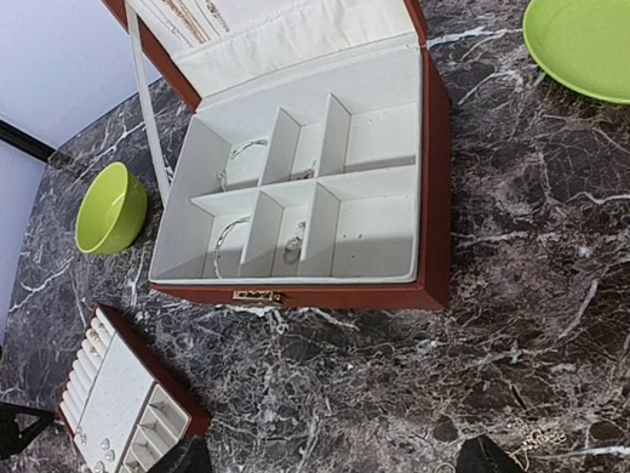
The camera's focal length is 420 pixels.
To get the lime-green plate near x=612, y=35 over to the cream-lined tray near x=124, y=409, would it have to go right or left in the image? left
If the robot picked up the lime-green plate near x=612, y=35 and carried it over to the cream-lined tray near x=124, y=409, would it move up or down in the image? down
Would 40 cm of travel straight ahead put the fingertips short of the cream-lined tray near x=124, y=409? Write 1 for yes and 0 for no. 0
